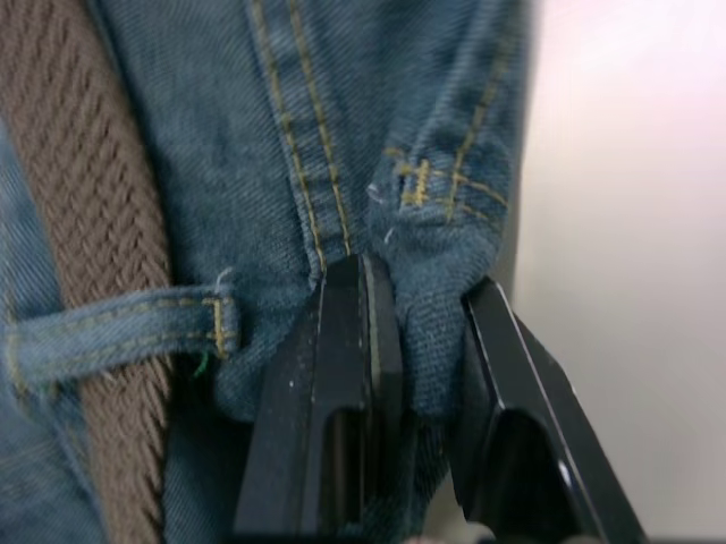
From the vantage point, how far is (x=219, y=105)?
0.09 m

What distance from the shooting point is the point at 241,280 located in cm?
8.8

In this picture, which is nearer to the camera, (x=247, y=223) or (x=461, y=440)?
(x=461, y=440)

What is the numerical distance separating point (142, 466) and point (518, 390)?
6.4 centimetres

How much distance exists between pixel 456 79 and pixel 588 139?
3.1cm

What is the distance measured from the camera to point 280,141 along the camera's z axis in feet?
0.29

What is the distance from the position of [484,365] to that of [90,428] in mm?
75

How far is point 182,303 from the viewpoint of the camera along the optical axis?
0.08 meters

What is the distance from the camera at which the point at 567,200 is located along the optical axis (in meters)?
0.09

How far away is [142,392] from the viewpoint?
0.259 feet

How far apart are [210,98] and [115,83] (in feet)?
0.06

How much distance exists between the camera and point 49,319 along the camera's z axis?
0.09 m

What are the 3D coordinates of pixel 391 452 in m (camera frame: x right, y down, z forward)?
(0.004, 0.026, 0.064)

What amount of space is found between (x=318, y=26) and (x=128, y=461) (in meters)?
0.09

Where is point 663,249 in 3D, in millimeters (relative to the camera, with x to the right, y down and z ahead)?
(63, -4, 92)

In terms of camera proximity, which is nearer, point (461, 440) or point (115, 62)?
point (461, 440)

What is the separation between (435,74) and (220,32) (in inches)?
1.65

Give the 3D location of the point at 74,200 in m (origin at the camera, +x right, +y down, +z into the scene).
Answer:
(-0.055, -0.013, 0.085)

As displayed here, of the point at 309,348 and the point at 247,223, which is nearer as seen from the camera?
the point at 309,348

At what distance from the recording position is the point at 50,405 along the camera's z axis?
0.09 meters

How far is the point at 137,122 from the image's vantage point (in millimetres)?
89
